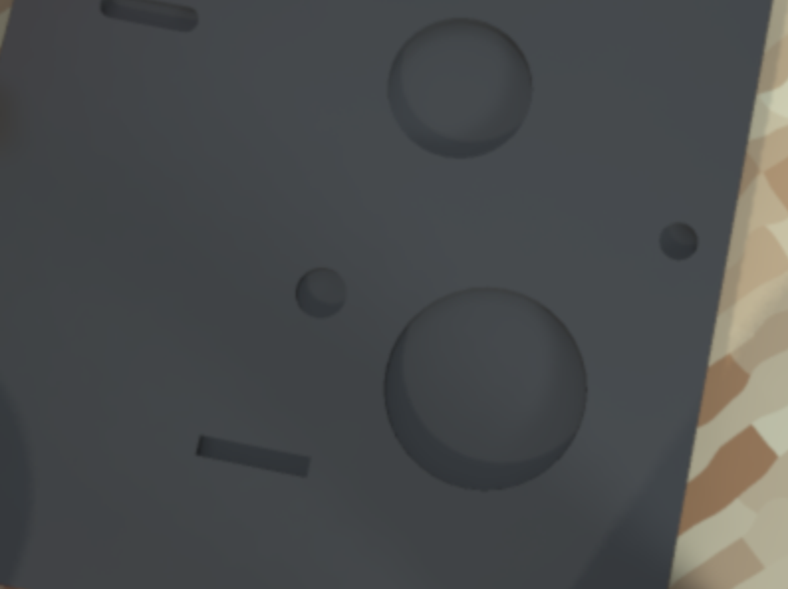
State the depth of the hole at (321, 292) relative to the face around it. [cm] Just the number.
0.4
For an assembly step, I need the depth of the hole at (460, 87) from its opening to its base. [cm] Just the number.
0.5
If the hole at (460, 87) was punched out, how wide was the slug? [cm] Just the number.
3.4
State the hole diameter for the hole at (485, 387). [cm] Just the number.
4.6
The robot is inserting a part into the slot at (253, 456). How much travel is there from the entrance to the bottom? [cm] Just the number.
0.4
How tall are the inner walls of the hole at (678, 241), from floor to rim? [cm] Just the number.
0.4
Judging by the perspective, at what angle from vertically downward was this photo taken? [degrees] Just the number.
8
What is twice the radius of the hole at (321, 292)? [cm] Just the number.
1.2
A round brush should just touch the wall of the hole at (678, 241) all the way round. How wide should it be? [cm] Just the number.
0.9
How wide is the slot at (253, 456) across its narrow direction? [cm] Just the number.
0.5
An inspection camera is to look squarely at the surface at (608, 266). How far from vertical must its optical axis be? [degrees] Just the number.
0
